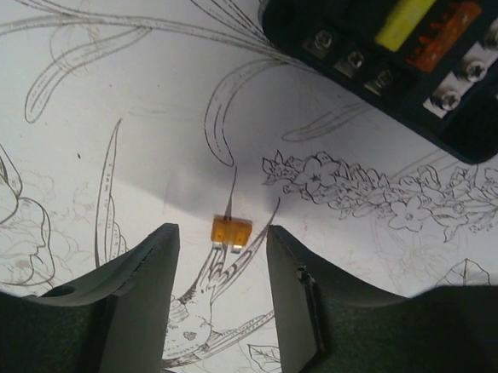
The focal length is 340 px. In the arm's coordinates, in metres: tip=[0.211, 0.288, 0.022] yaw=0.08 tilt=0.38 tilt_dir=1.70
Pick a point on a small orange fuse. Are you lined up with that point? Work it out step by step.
Small orange fuse: at (229, 232)
Going straight down, the gripper lands at: (216, 213)
Error right in the picture ≈ 0.006 m
Error up in the picture ≈ -0.010 m
Picture right, in the arm's axes = (cos(yaw), sin(yaw)) = (cos(0.08), sin(0.08)) = (0.997, 0.080)
Picture up, in the arm's axes = (-sin(yaw), cos(yaw)) = (-0.080, 0.997)
Move = error right × picture right + error up × picture up = 0.006 × (0.997, 0.080) + (-0.010) × (-0.080, 0.997) = (0.007, -0.009) m
New position = tip + move = (0.211, 0.288) + (0.007, -0.009) = (0.218, 0.279) m
Distance to move = √(0.007² + (-0.009)²) = 0.011 m
Lined up (within 0.02 m)? 0.011 < 0.02, so yes
